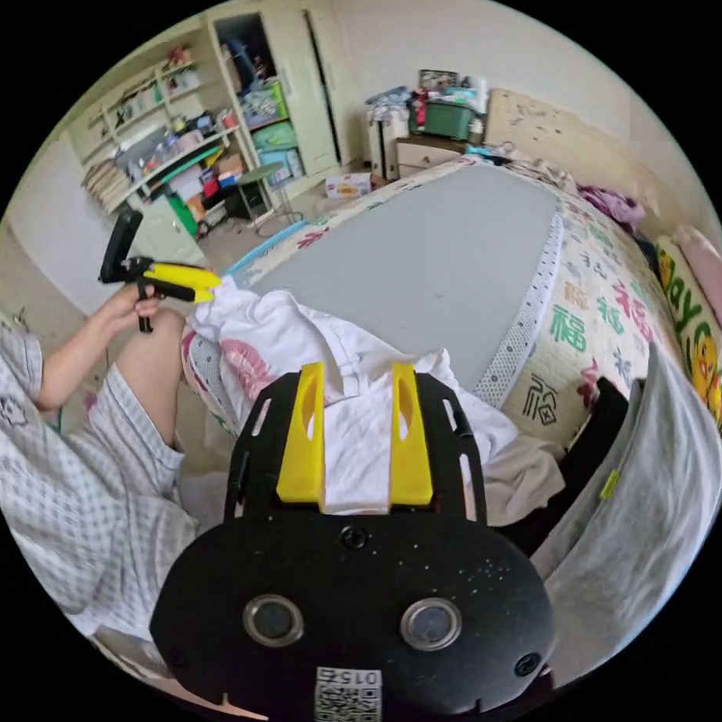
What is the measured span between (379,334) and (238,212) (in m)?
2.626

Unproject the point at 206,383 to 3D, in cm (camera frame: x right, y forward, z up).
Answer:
(-31.5, 37.7, -4.4)

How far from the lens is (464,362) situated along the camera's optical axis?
0.332 metres

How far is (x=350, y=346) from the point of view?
35.7cm

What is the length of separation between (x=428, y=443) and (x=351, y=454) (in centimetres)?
23.7

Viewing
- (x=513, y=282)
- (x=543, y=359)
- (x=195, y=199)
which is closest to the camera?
(x=543, y=359)

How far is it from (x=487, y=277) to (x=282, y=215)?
2.283 metres

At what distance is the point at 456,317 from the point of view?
37.2cm

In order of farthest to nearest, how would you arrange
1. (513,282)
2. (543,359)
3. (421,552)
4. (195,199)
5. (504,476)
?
(195,199)
(513,282)
(543,359)
(504,476)
(421,552)

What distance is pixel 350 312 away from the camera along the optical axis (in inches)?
15.55

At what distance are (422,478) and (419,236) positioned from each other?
22.76 inches

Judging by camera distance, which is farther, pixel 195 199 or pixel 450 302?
pixel 195 199

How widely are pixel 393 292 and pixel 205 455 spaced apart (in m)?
1.147

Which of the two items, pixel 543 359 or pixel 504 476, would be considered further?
pixel 543 359

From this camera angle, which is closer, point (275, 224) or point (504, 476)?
point (504, 476)

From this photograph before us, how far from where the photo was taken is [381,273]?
17.28 inches

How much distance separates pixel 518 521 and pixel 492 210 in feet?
2.864

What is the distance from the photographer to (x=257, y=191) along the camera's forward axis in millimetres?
1702

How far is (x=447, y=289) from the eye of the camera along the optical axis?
1.324 ft

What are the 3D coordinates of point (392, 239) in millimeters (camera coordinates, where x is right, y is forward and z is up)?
(79, 498, 305)

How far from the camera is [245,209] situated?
5.836 feet

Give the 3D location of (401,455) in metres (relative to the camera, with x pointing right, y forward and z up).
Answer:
(0.014, 0.070, -0.032)

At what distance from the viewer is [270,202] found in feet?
6.211
